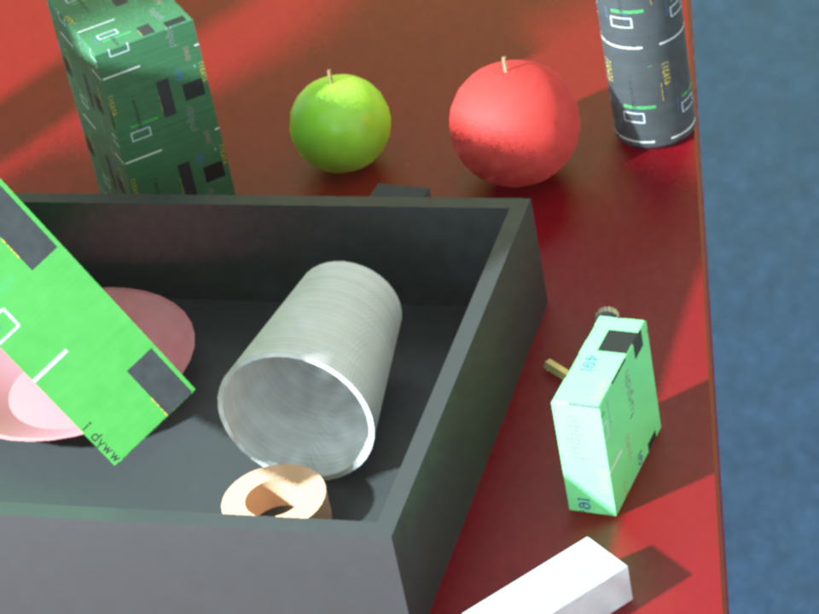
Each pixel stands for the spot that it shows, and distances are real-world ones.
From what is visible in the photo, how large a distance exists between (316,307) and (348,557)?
0.614 feet

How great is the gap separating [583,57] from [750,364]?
43.51 inches

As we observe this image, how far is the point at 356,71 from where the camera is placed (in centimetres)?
180.4

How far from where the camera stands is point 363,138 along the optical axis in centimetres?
166.1

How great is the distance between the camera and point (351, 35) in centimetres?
184.8

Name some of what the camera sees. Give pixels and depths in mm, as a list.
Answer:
- cup [304,396]: 1467 mm

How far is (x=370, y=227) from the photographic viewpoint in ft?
5.001

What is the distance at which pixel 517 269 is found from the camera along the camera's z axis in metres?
1.469

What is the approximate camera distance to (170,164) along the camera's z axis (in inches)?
63.78

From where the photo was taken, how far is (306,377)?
1.476m

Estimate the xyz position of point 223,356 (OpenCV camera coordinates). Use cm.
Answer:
(-11.2, 3.0, 154.0)

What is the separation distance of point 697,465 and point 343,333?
0.206 m

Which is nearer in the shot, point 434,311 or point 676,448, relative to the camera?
point 676,448

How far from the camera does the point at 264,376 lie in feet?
4.764

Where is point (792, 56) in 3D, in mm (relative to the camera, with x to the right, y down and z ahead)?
(500, -327, 3335)

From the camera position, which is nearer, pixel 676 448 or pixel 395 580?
pixel 395 580

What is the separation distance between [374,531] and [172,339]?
30.9 centimetres

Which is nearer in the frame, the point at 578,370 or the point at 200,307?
the point at 578,370
